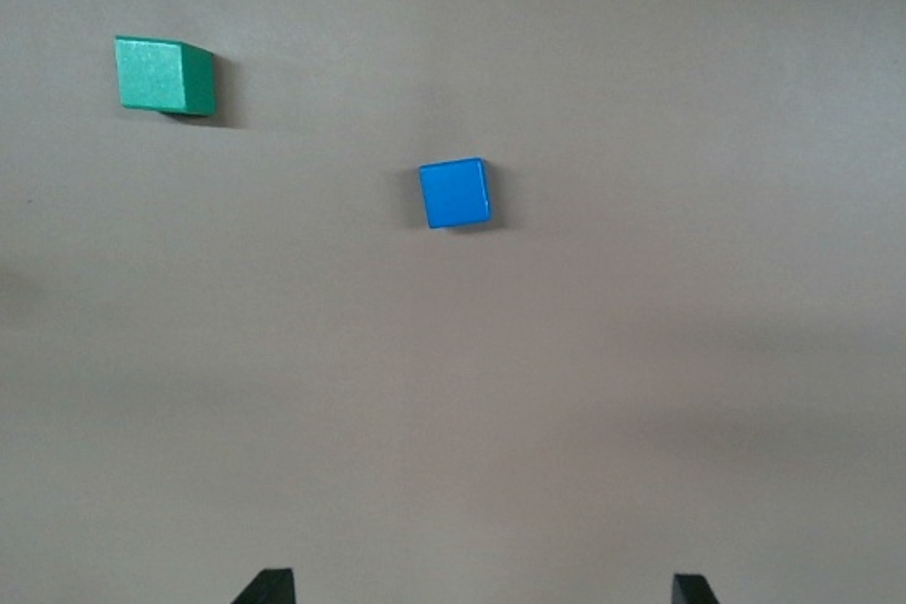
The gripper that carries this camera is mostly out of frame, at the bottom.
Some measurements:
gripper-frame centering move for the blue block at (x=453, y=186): 0.049 metres left and 0.153 metres up
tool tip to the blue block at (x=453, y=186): 0.397 metres
